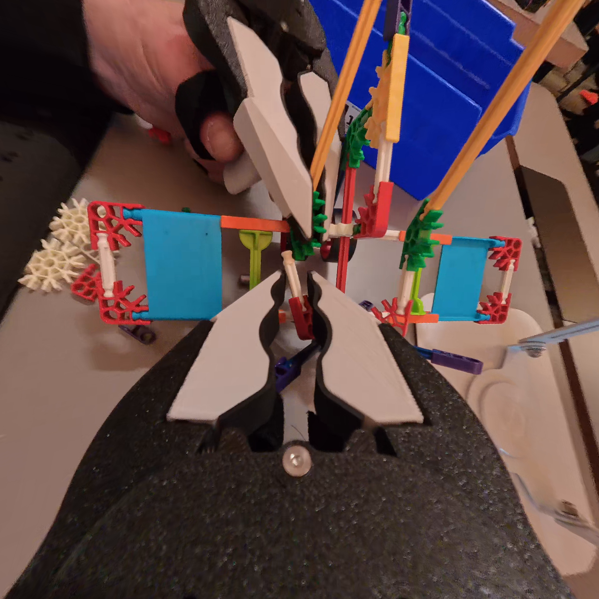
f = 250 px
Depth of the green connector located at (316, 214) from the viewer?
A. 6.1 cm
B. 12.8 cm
B.

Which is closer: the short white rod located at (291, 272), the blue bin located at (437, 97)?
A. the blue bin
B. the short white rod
B.

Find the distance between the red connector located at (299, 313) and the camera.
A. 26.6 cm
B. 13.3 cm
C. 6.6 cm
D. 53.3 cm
B.

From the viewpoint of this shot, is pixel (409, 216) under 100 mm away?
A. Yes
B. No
B.

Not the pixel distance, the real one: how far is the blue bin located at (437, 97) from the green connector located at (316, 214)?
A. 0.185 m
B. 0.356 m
A.

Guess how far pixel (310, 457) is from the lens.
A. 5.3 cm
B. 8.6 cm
A.

